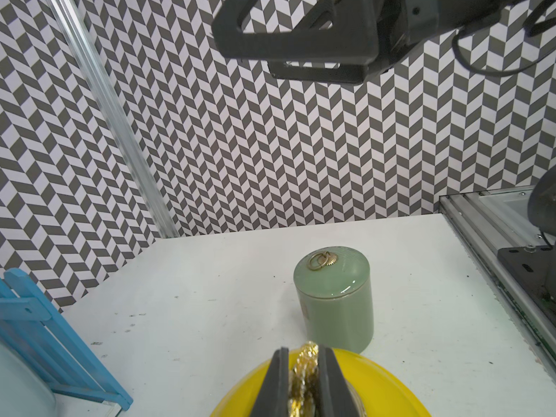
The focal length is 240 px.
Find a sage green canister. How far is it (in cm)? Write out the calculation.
Position in the image: (335, 296)
Edges: (299, 303), (372, 297)
Size in pixels = √((372 − 299)² + (303 − 297)²) = 73 px
Actual size ≈ 7.3 cm
Distance = focal length × actual size ÷ size in pixels = 240 × 7.3 ÷ 73 = 24.0 cm
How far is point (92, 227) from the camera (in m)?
0.529
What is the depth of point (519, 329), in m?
0.245
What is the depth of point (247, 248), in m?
0.498
